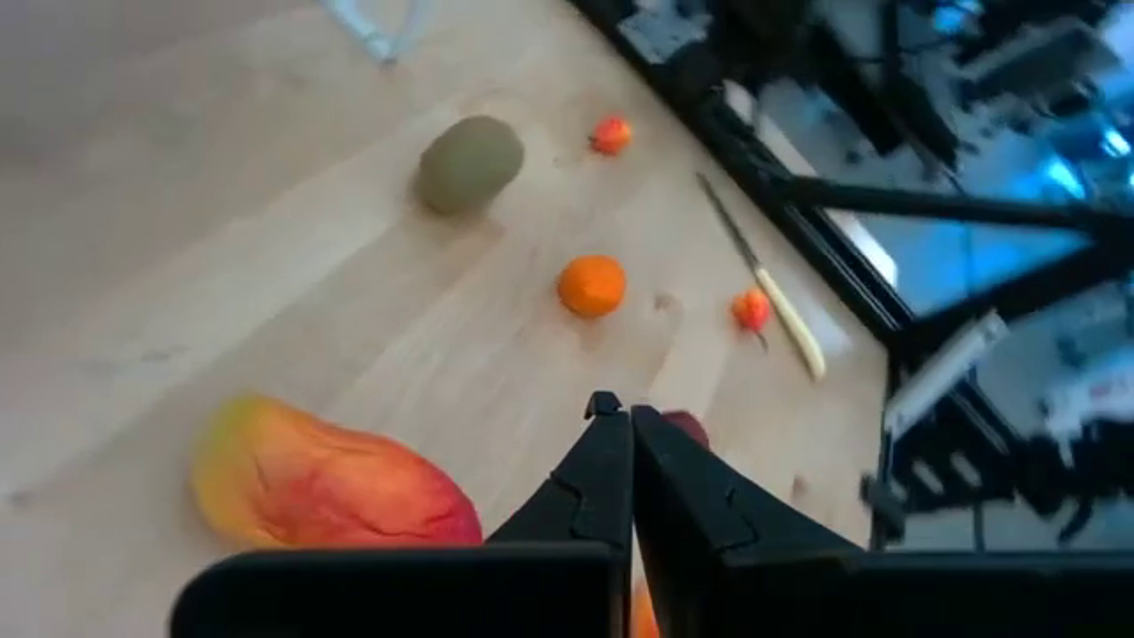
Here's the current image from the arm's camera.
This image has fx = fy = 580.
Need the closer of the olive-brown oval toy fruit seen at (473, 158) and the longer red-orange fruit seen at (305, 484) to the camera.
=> Closer: the longer red-orange fruit
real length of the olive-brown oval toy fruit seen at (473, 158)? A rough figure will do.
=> Best guess, 3in.
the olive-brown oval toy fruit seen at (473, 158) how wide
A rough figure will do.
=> Just about 2in.
